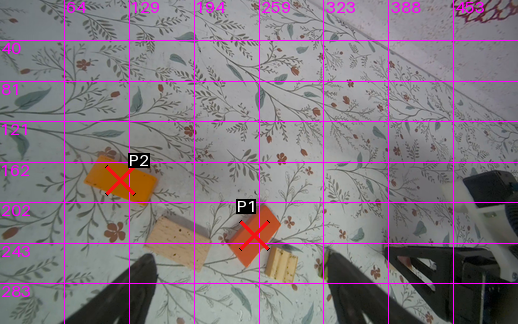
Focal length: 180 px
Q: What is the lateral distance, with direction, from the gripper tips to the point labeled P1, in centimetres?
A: 1.2 cm to the right
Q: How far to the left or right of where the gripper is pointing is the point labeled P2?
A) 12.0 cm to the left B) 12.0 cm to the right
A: A
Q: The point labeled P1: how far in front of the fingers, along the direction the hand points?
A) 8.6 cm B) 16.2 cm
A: A
